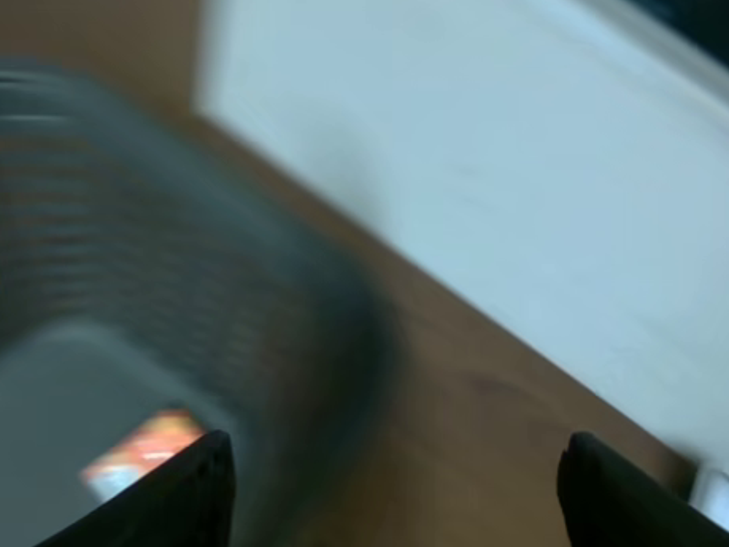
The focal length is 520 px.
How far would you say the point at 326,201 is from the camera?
0.703 m

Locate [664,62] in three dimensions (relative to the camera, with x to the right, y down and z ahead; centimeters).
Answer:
(25.3, -17.7, 41.7)

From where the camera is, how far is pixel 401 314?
63.7 cm

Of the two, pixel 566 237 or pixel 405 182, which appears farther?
pixel 405 182

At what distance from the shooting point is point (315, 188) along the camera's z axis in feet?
2.324

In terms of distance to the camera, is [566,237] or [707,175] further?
[566,237]

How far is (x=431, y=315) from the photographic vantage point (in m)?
0.652

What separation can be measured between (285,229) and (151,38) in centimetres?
59.2

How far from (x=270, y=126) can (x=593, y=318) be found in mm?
483

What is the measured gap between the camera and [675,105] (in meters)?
0.422

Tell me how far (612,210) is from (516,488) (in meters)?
0.316

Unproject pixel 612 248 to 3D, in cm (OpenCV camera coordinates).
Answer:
(26.1, -2.6, 52.8)

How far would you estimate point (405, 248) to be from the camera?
70.0 centimetres

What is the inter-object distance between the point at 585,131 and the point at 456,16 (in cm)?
16.3

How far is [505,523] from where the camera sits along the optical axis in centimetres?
53.3

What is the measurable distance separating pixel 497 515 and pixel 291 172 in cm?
49.3

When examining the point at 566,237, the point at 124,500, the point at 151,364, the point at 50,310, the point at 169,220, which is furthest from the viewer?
the point at 566,237

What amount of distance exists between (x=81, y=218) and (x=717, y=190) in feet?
1.726

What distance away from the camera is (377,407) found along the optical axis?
270 mm

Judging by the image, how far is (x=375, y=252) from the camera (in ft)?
2.233

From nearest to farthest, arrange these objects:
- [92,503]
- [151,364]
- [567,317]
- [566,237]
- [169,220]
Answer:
1. [169,220]
2. [92,503]
3. [151,364]
4. [566,237]
5. [567,317]

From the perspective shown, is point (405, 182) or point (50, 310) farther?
point (405, 182)

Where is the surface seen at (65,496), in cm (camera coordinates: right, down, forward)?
(-22.9, 17.1, 40.6)
